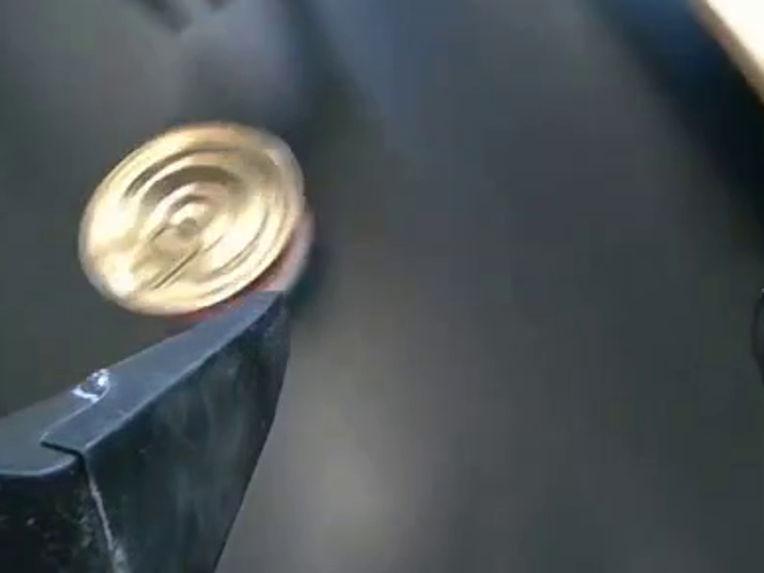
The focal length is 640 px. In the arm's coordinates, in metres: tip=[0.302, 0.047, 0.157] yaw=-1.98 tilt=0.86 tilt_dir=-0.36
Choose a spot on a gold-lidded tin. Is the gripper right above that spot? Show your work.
Gold-lidded tin: pixel (197, 210)
Spot straight below the gripper: (521, 467)
Gap right in the image: about -0.138 m
Gap up in the image: about 0.098 m
Image right, in the arm's axes = (cos(yaw), sin(yaw)) = (cos(-1.98), sin(-1.98)) = (-0.398, -0.917)
Image up, in the arm's axes = (-sin(yaw), cos(yaw)) = (0.917, -0.398)
Move = gap right * image right + gap up * image up = -0.138 * (-0.398, -0.917) + 0.098 * (0.917, -0.398) = (0.145, 0.088) m
New position = tip + move = (0.302, 0.047) + (0.145, 0.088) = (0.447, 0.135) m
Length of the move = sqrt(0.145^2 + 0.088^2) = 0.170 m
Lined up (within 0.02 m)? 0.170 >= 0.02, so no
